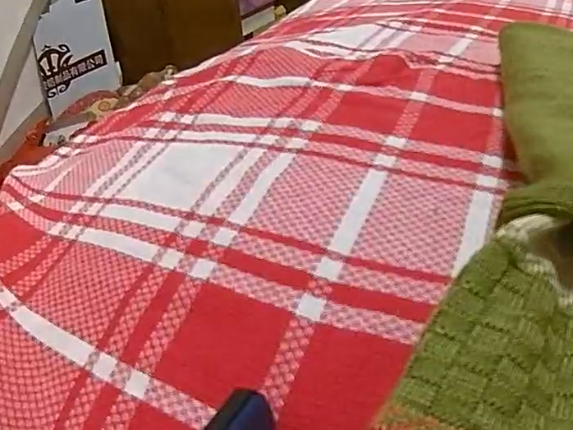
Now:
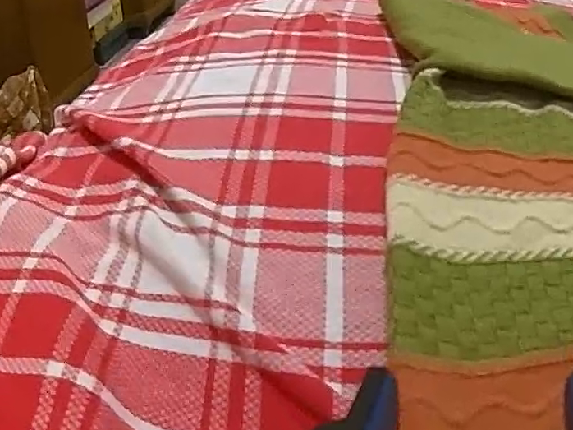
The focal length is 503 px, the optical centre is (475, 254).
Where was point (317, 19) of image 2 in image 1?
[392, 64]
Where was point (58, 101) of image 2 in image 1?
hidden
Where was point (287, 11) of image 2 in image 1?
[360, 47]
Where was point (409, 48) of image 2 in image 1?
[516, 145]
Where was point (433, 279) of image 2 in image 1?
out of view
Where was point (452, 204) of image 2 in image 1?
out of view
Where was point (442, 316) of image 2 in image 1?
out of view
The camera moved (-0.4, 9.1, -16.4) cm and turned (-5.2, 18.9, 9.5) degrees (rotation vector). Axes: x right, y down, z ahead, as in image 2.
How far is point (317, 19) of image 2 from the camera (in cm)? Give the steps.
In image 1: (392, 64)
Lens distortion: too large to triangulate
Depth by eye ≈ 37.0 cm
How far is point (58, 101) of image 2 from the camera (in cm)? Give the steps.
In image 1: hidden, so can't triangulate
Depth by eye ≈ 110.1 cm
